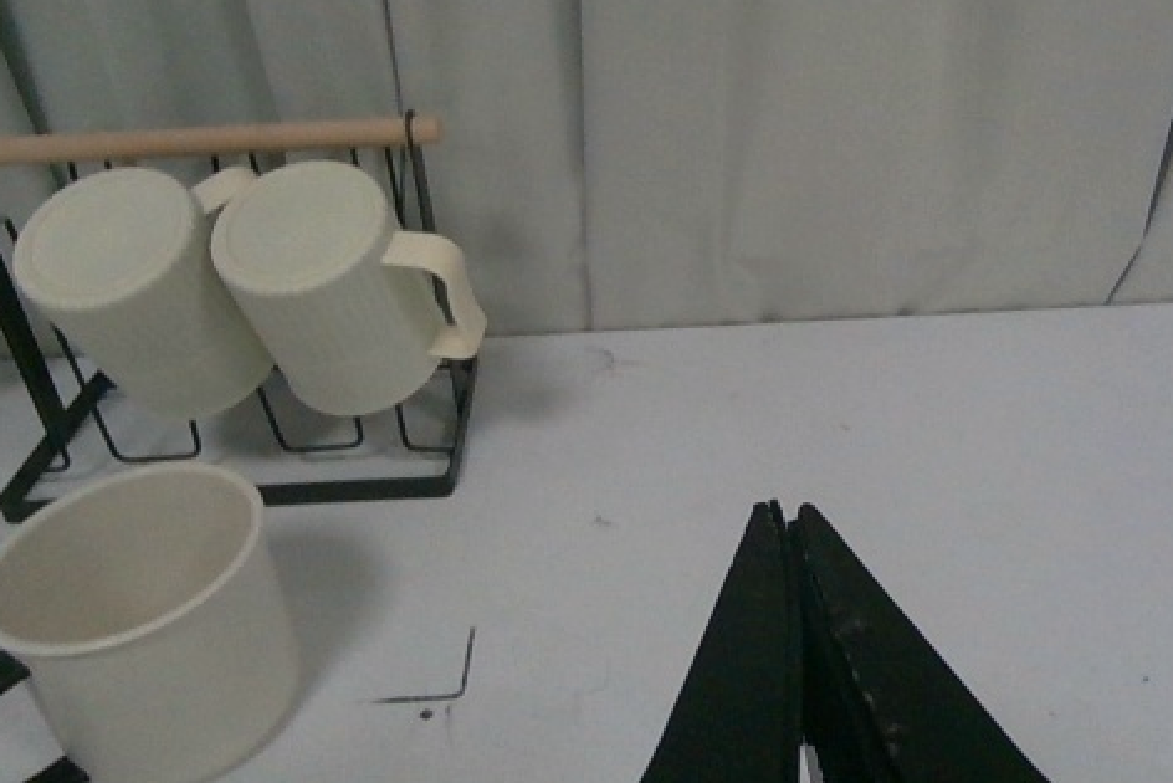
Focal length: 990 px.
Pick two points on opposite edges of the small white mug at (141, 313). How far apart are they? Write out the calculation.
Actual size ≈ 11.1 cm
Opposite edges: (127, 167), (150, 407)
Size in the image = √((150 − 127)² + (407 − 167)²) = 241 px
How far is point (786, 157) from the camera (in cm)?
56.2
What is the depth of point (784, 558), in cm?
8.8
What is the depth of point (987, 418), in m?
0.556
